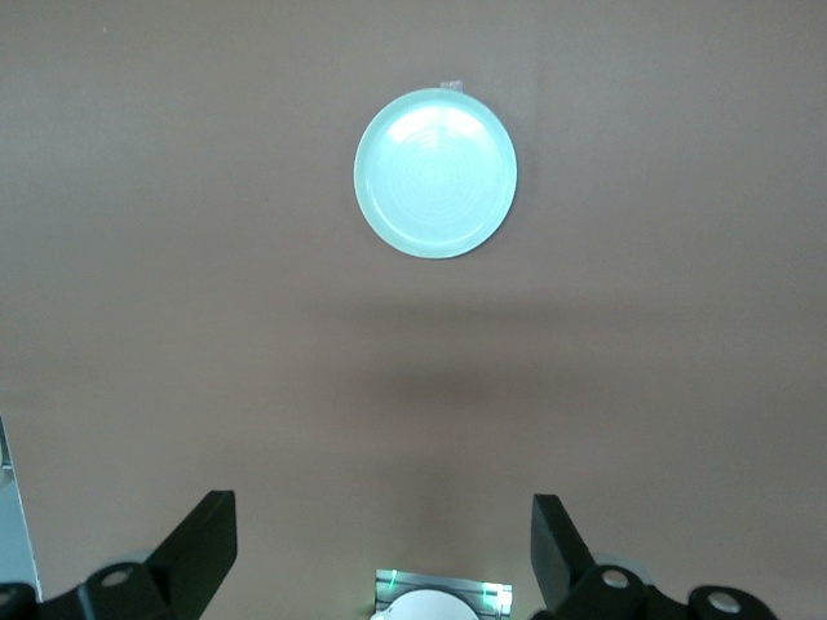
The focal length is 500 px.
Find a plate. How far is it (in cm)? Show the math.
Position in the image: (434, 168)
Opposite edges: (435, 88), (435, 257)
Size in pixels = 257 − 88 = 169 px
Physical size ≈ 18.9 cm
Depth = focal length × physical size ÷ size in pixels = 500 × 18.9 ÷ 169 = 55.9 cm
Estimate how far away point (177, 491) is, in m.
0.767
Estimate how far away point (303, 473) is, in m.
0.721
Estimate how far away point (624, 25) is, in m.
0.509
